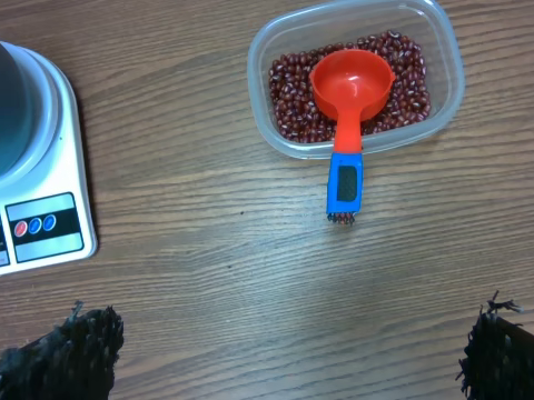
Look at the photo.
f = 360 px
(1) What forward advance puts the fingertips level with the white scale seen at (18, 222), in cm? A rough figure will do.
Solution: 22 centimetres in the pointing direction.
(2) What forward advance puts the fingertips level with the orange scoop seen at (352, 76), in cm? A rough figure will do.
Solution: 26 centimetres in the pointing direction.
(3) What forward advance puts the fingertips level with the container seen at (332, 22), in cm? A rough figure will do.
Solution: 25 centimetres in the pointing direction.
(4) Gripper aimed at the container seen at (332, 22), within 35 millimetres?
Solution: No
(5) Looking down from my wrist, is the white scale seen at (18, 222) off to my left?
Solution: Yes
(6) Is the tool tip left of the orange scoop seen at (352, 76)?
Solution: Yes
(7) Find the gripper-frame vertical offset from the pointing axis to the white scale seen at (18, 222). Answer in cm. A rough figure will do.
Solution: Move 9 centimetres down.
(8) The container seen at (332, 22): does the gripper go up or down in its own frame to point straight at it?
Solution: Move the gripper up.
